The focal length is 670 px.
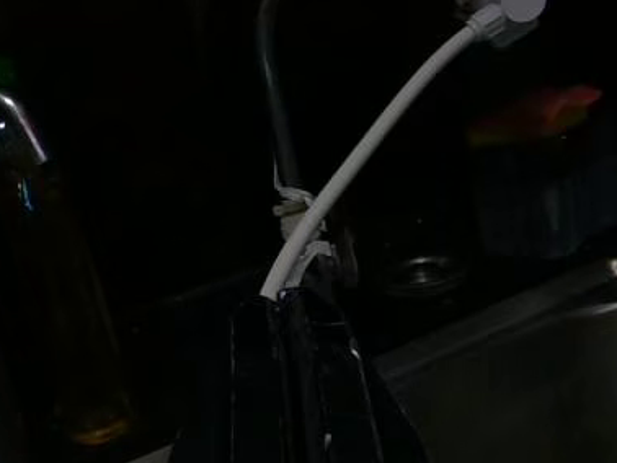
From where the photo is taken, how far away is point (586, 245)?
0.61 metres

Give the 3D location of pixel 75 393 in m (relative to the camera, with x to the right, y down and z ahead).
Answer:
(-0.157, 0.109, 0.430)

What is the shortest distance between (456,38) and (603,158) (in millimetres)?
250

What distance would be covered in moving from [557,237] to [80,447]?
0.42 m

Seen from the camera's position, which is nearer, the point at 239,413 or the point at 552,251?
the point at 239,413

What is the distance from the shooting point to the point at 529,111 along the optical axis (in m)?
0.58

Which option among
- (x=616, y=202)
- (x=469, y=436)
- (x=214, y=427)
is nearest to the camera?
(x=214, y=427)

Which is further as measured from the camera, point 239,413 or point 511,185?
point 511,185

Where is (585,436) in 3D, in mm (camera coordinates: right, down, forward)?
(217, 162, 552)

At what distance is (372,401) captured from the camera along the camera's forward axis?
0.256 feet

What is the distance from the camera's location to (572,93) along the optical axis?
0.58 meters

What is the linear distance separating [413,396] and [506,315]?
11.1 cm

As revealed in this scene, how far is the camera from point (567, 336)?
1.779 ft

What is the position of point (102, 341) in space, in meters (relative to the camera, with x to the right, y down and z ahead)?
(-0.139, 0.074, 0.430)

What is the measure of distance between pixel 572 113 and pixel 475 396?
0.25m

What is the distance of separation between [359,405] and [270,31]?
437mm

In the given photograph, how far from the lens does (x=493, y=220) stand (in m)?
0.62

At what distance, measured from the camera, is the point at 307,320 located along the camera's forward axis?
0.303 ft

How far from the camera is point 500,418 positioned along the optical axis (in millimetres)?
523

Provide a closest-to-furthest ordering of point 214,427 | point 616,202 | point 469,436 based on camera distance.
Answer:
point 214,427 < point 469,436 < point 616,202

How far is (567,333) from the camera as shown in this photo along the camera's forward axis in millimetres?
542

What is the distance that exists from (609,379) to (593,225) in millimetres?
143
